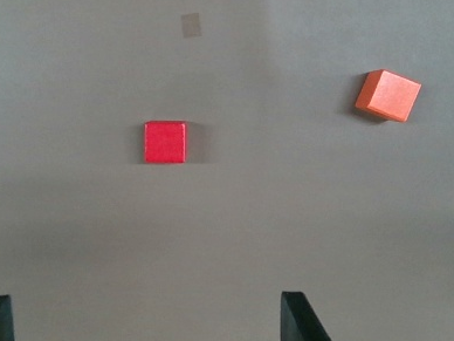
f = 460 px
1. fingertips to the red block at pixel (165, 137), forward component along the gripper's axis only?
Around 390 mm.
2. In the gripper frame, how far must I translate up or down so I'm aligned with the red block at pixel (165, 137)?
19 mm up.
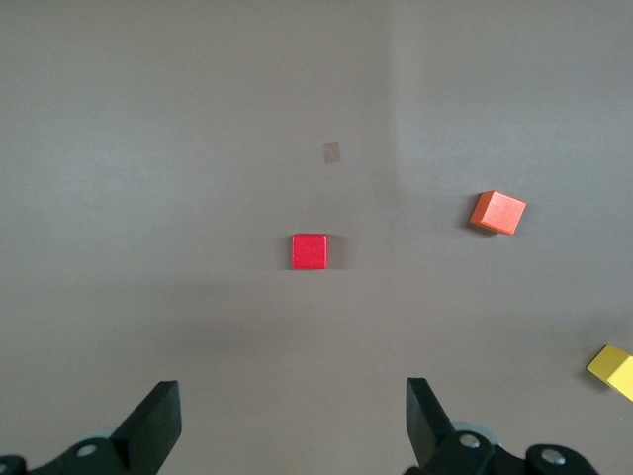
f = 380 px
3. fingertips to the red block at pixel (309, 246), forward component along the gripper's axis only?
Around 390 mm.
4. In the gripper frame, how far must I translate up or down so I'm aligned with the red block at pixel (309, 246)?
21 mm up.
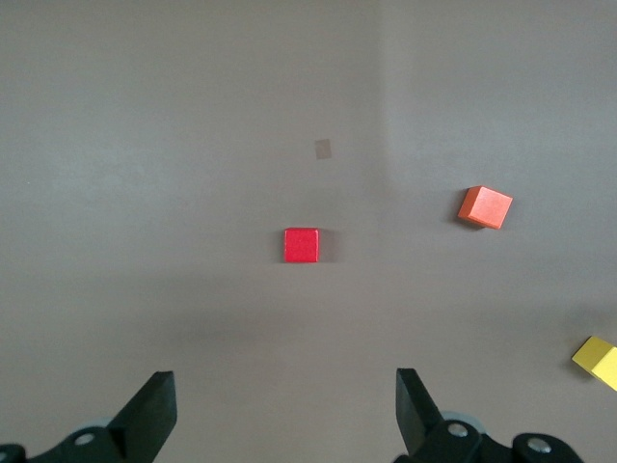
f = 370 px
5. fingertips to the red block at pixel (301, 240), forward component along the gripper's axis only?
Around 390 mm.
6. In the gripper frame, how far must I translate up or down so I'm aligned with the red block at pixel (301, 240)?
21 mm up.
